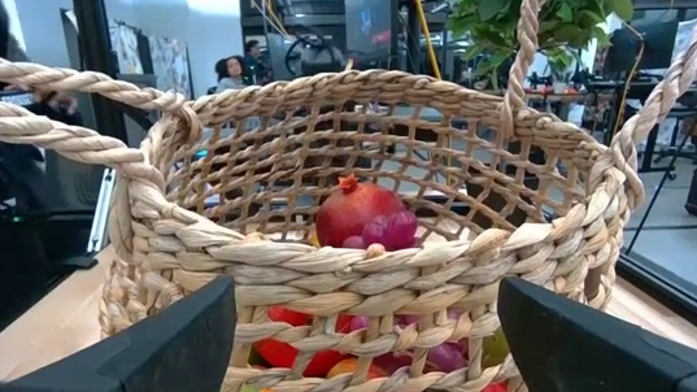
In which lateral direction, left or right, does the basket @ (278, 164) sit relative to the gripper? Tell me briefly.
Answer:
My answer: left.
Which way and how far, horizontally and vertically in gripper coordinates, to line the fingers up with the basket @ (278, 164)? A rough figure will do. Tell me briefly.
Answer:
It's 6 cm left and 3 cm down.
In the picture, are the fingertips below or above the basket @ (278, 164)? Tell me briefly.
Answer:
In the picture, the fingertips are below the basket @ (278, 164).
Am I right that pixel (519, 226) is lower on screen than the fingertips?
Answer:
No.
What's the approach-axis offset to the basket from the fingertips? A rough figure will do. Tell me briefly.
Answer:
Roughly 26 cm.
